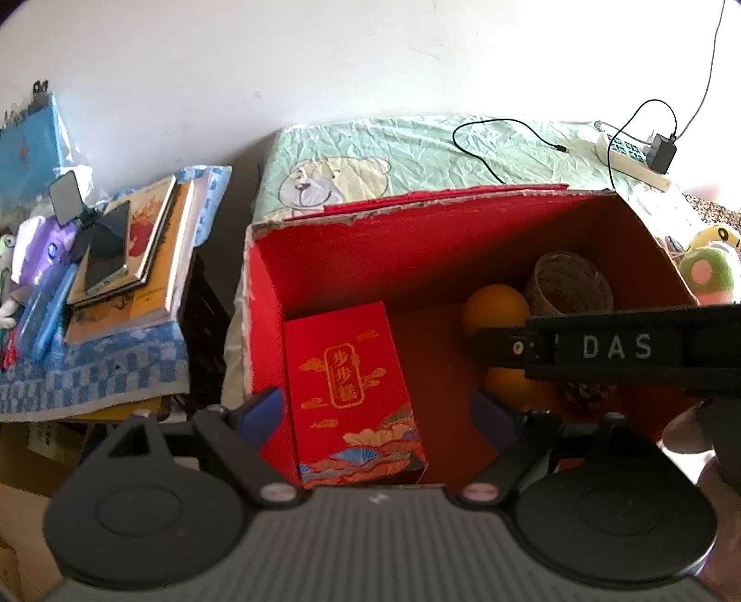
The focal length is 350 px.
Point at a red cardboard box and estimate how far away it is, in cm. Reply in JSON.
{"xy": [356, 431], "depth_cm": 21.6}
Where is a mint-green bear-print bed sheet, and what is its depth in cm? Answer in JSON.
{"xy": [361, 159], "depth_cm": 47.2}
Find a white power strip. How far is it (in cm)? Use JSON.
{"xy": [626, 157], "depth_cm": 46.7}
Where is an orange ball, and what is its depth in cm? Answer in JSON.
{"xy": [495, 304], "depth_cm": 26.0}
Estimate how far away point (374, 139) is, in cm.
51.0
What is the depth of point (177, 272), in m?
0.358
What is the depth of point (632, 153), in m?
0.477
